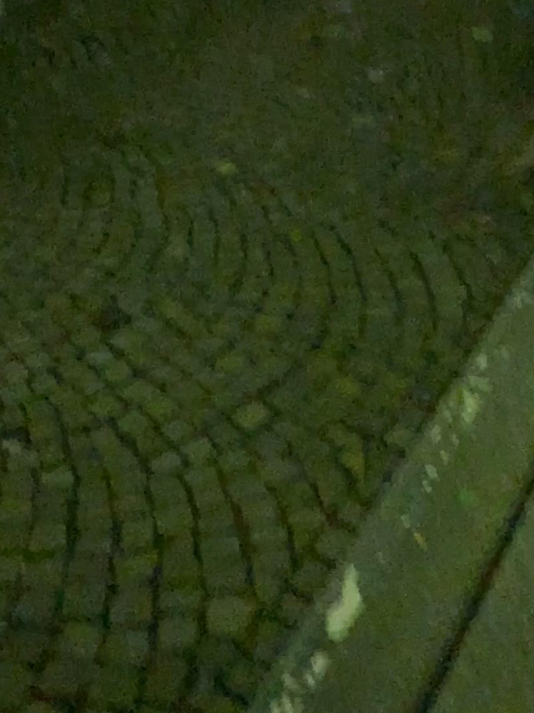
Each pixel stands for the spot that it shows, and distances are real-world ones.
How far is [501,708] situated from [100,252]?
213 cm

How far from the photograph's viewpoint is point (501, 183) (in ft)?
12.5

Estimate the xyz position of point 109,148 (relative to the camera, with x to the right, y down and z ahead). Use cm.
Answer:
(-63, -83, 410)

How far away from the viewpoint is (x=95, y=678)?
2162mm

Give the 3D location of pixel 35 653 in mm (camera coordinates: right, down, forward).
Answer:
(-478, 610, 2214)

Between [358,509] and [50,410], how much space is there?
90 centimetres

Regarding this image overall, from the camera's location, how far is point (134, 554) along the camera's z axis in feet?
7.93

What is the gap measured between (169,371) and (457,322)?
2.80 ft

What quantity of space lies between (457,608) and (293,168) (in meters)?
2.20

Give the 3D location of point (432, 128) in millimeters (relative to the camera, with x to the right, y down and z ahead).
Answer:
(672, -923, 4216)

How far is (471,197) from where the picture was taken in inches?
147

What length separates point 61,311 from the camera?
3233 millimetres

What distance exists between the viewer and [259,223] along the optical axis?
364 cm

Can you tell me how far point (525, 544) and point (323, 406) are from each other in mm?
811

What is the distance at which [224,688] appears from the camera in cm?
212

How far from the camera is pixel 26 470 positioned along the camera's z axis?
2.66 m

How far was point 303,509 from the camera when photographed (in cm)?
251
